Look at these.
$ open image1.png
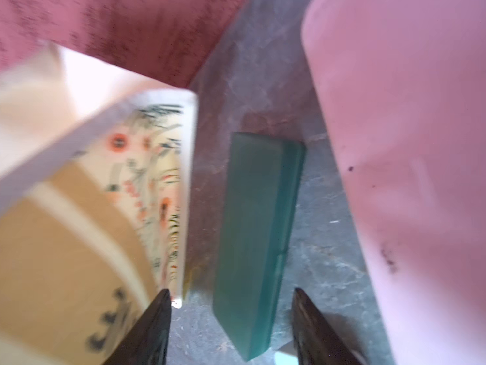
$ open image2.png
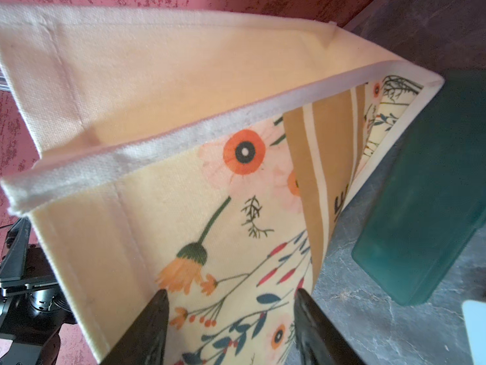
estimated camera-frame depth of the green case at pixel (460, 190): 0.17m
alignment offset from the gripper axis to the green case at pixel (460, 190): Right 0.18m; up 0.00m
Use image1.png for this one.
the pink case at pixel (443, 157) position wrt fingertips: Right 0.09m; up 0.06m; forward 0.02m
